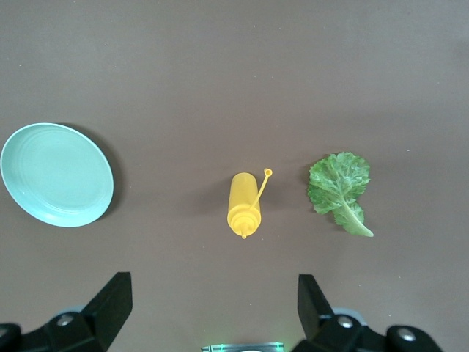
Are the gripper's fingertips right or left of the yellow squeeze bottle from this viewpoint? left
If you use the yellow squeeze bottle as a reference, is the lettuce leaf on the left or the right in the photo? right
